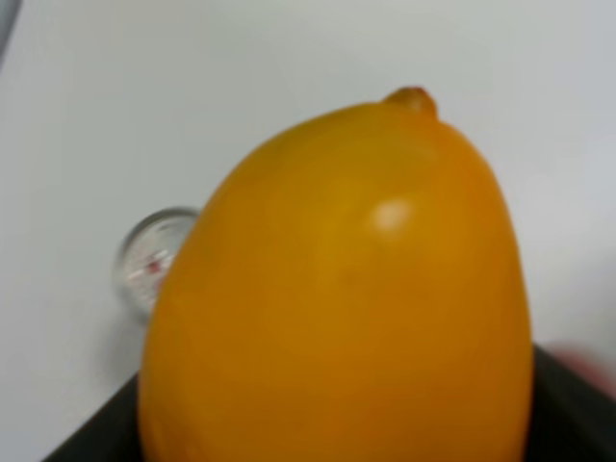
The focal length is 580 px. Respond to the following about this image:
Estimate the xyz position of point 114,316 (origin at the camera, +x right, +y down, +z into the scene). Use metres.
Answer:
(-0.121, 0.056, 0.370)

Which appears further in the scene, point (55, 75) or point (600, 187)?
point (55, 75)

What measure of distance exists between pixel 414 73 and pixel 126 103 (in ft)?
0.680

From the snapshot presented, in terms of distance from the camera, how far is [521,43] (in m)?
0.410

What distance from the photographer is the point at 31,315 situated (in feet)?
1.229

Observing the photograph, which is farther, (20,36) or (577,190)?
(20,36)

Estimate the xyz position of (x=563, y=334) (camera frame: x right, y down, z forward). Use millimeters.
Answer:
(149, 62, 342)

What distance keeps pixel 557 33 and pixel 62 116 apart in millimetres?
356

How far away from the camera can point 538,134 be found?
384 millimetres

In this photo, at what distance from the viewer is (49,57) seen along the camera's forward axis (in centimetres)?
44.8

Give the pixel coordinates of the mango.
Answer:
(337,289)

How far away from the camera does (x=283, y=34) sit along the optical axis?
1.429 feet

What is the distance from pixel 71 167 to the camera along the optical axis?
16.22 inches

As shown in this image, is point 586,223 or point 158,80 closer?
point 586,223

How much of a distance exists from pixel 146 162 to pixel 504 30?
10.51 inches

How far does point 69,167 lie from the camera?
0.412 metres

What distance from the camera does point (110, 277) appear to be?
14.90 inches

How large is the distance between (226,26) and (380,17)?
0.377 ft
